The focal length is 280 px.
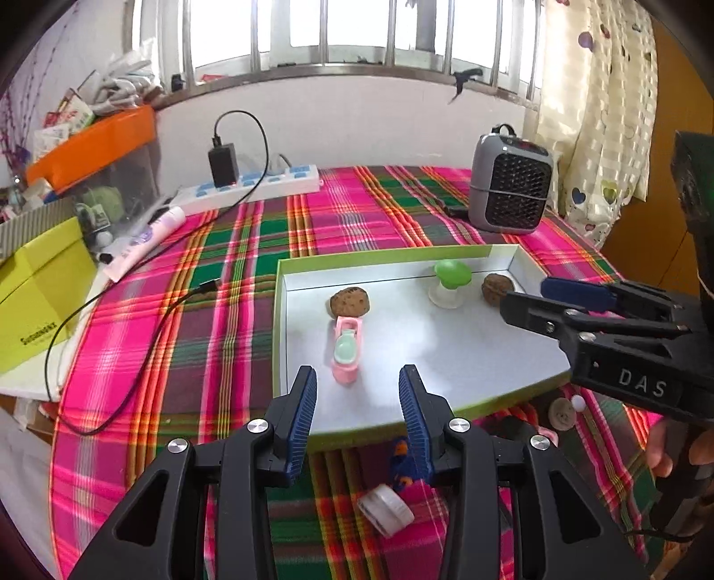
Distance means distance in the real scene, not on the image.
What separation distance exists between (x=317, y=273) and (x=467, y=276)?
12.8 cm

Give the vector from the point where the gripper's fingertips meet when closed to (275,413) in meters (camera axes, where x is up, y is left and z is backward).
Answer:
(-0.003, 0.028, 0.045)

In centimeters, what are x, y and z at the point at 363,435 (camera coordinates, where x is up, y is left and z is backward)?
(-7.0, -0.4, -13.4)

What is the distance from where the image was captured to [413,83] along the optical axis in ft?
1.457

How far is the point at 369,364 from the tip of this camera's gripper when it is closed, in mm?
63

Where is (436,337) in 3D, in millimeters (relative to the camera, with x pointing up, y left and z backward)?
(-27, -63, -209)

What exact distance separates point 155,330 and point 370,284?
0.210 metres

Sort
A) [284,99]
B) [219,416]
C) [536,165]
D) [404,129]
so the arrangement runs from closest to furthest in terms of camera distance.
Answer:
[219,416], [536,165], [284,99], [404,129]

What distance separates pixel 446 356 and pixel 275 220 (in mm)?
269

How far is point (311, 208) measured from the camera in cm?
36.2

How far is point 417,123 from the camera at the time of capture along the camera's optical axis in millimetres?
512

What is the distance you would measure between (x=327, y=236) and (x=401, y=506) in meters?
0.273

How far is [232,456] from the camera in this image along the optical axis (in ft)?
0.202

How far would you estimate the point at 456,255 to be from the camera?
0.246m

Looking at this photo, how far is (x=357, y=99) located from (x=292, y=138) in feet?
0.520

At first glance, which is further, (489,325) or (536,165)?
(536,165)

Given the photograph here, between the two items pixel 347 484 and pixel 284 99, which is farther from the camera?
pixel 284 99

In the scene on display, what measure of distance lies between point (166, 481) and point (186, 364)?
0.160 metres

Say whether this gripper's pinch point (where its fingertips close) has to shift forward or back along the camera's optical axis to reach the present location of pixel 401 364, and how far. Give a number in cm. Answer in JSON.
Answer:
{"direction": "forward", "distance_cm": 6.2}

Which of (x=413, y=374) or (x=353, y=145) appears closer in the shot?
(x=413, y=374)

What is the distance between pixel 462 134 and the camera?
0.541 m

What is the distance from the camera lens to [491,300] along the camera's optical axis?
227 mm

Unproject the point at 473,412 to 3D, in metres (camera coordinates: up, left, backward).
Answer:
(-0.064, -0.068, -0.142)

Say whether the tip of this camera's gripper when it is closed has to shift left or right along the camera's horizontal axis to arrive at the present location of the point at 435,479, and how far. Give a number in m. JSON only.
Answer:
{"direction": "right", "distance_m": 0.022}

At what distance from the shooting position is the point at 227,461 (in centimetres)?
5.9

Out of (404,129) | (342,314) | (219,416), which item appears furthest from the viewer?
(404,129)

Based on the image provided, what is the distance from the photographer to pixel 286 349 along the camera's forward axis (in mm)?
197
